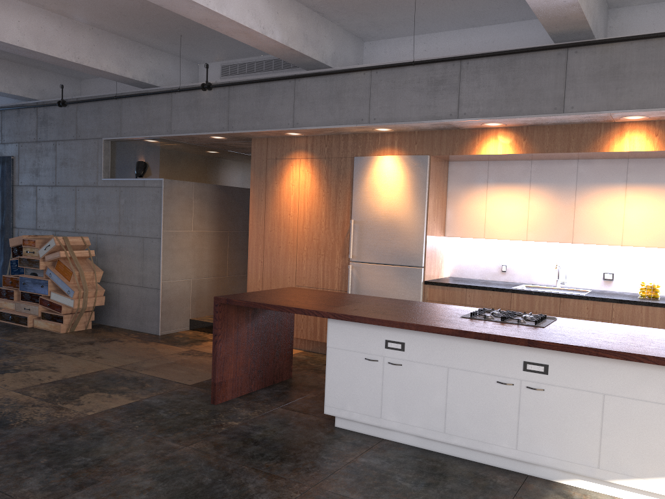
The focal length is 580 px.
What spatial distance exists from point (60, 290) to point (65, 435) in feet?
14.0

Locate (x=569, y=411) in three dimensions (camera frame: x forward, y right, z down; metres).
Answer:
(3.71, 1.37, 0.96)

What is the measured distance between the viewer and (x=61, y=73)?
32.0 ft

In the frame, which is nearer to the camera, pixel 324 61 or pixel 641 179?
pixel 641 179

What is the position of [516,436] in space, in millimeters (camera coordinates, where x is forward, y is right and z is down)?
(3886, 1080, 1181)

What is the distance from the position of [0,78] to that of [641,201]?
9.31 m

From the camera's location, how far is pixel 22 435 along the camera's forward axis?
421 cm

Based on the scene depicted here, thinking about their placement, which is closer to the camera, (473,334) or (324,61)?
(473,334)

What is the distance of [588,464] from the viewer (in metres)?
3.66

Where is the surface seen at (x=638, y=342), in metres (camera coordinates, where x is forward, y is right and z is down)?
(3.74, 1.83, 0.52)

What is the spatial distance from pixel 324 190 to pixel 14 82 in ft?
19.1

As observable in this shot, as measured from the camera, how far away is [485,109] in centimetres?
555

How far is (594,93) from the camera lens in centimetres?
506

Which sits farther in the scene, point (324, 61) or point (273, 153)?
point (273, 153)

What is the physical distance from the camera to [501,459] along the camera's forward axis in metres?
4.01

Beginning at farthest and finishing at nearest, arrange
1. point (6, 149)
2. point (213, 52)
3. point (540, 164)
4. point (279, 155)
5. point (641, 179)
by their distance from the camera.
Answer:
point (6, 149), point (213, 52), point (279, 155), point (540, 164), point (641, 179)

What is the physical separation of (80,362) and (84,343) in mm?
998

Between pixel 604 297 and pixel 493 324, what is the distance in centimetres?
191

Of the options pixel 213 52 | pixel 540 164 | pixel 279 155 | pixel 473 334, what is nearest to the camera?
pixel 473 334

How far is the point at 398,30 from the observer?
6872 millimetres

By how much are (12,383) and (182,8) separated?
12.5 ft

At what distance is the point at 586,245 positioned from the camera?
6335 millimetres

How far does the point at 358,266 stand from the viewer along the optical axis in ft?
22.4
